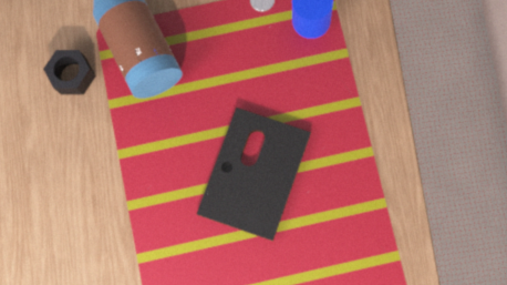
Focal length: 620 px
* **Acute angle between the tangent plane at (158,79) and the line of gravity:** 0°
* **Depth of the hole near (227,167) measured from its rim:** 6 mm
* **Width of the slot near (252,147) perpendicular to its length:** 16 mm
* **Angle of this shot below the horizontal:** 76°
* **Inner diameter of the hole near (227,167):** 11 mm
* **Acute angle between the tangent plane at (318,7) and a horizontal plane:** 0°
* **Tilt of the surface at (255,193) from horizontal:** 0°
